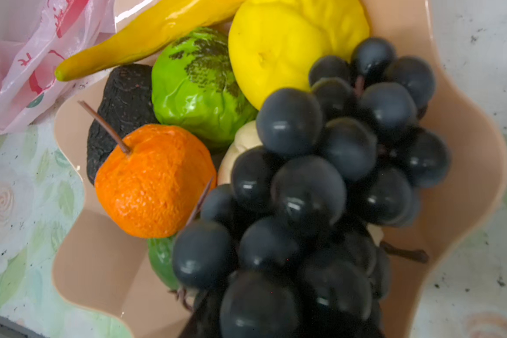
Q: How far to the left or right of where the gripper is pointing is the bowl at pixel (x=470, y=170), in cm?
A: Taken left-right from the claw, the bowl at pixel (x=470, y=170) is located 7.3 centimetres to the right.
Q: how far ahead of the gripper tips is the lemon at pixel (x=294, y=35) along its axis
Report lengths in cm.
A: Along the tool axis, the lemon at pixel (x=294, y=35) sits beyond the tool tip by 6.7 centimetres.
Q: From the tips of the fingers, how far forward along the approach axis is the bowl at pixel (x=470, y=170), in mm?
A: The forward offset of the bowl at pixel (x=470, y=170) from the gripper's fingertips along the approach axis is 29 millimetres.
